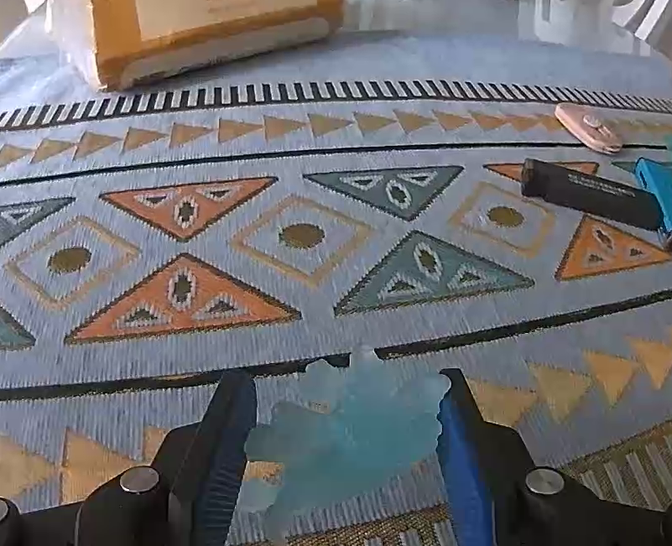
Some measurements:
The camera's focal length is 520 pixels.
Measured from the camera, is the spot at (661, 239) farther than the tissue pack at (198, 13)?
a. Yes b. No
b.
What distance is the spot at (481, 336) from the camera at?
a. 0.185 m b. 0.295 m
a.
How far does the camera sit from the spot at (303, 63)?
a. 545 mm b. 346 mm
b.
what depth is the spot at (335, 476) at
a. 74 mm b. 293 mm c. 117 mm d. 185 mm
c.
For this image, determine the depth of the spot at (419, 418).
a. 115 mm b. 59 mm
a.
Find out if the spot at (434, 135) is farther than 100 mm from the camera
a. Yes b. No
a.
